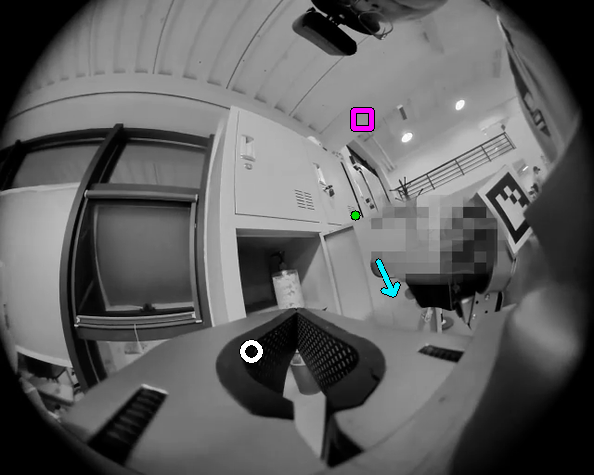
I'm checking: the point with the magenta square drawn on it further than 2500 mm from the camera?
No
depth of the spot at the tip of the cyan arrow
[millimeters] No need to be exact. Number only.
281
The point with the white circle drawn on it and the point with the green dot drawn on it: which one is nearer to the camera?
point with the white circle drawn on it
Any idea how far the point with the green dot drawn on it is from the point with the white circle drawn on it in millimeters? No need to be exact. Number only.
627
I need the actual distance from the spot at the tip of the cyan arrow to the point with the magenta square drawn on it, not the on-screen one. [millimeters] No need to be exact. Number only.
1767
